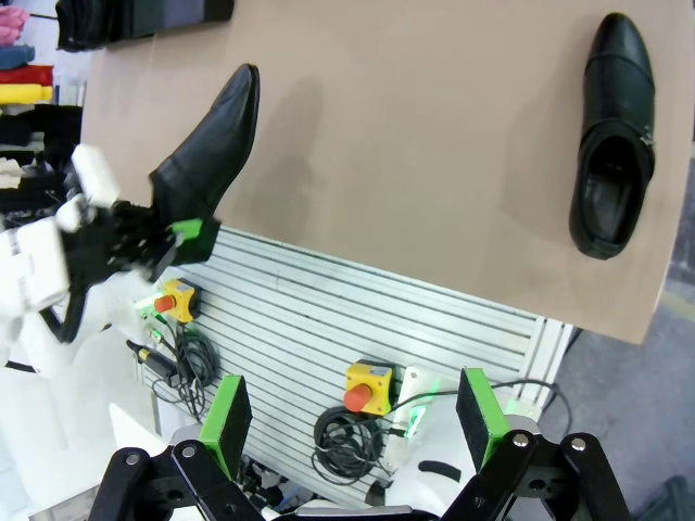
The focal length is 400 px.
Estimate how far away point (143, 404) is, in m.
1.301
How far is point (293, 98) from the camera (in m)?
0.520
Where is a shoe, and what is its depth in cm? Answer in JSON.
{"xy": [616, 149], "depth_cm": 30.4}
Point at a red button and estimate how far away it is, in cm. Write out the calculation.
Location: (358, 395)
Edges: (347, 408), (369, 386)
Size in the image = sqrt((369 - 347)**2 + (408 - 386)**2) = 31 px
Physical size ~ 5.0 cm
Depth = focal length * physical size / size in the image = 400 * 5.0 / 31 = 64.5 cm
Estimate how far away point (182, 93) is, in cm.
61.9
